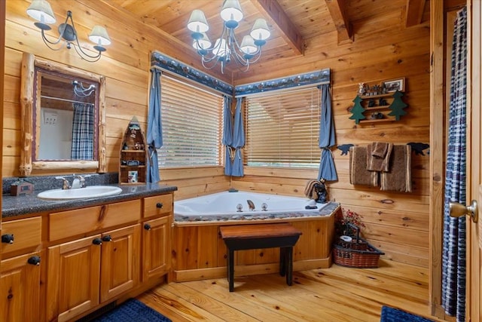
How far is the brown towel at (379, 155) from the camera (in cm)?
264.6
